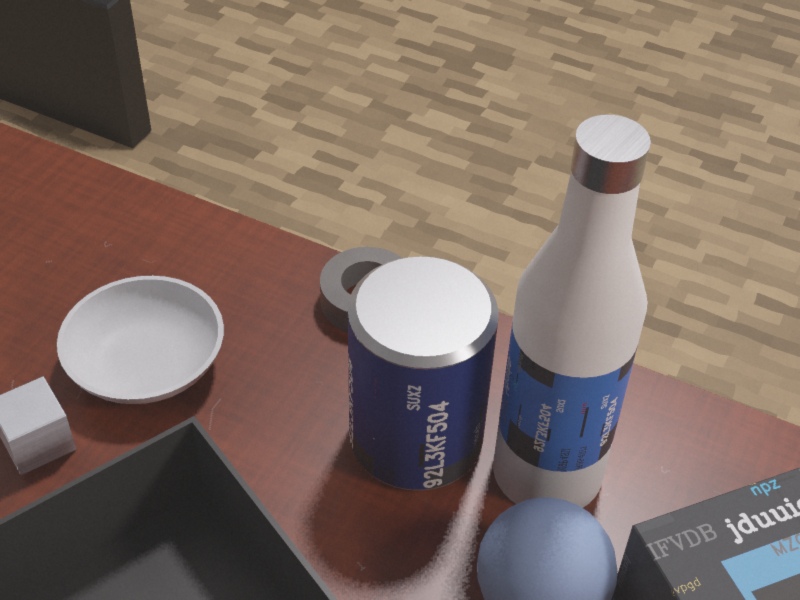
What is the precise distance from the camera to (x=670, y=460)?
65.5cm

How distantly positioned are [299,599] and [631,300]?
211 millimetres

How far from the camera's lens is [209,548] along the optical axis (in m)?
0.607

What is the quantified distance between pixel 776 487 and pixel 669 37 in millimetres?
1677

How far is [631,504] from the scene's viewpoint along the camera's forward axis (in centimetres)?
63.4

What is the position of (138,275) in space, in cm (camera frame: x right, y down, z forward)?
(-16.3, -1.5, 74.1)

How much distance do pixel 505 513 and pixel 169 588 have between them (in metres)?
0.172

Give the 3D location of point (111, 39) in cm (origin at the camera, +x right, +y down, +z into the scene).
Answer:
(-41.7, -37.7, 171.8)

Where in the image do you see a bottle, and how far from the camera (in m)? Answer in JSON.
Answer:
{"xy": [576, 326], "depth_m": 0.524}

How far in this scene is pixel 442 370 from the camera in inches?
22.08

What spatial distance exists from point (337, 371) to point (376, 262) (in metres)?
0.077

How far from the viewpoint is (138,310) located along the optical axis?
2.327ft

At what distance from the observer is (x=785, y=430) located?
671mm

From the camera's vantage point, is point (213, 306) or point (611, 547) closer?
point (611, 547)

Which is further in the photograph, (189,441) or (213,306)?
(213,306)

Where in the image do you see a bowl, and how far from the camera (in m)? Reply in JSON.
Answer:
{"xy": [140, 339], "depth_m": 0.700}

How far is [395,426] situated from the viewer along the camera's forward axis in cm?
59.5

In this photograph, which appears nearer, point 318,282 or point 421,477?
point 421,477

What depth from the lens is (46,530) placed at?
56.8cm
